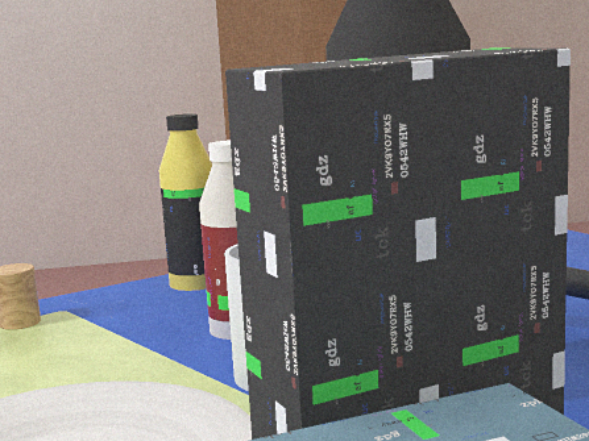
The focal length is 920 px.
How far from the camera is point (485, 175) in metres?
0.420

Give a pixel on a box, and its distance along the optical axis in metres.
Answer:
(401, 229), 0.404 metres

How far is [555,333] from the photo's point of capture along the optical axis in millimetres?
456

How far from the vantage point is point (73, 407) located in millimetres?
596

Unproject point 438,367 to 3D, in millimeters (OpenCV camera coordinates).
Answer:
(67, 69, 426)

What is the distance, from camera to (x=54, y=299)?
888 millimetres

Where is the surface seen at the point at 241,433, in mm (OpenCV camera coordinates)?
(-31, 125, 534)

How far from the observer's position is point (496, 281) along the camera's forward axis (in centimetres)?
43.3

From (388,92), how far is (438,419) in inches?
5.41

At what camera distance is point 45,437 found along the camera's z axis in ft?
1.870

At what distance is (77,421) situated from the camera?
1.917ft

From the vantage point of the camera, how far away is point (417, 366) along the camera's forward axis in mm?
420

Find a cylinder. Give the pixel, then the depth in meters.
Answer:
(16, 296), 0.794 meters

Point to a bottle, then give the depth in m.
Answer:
(183,200), 0.873 m
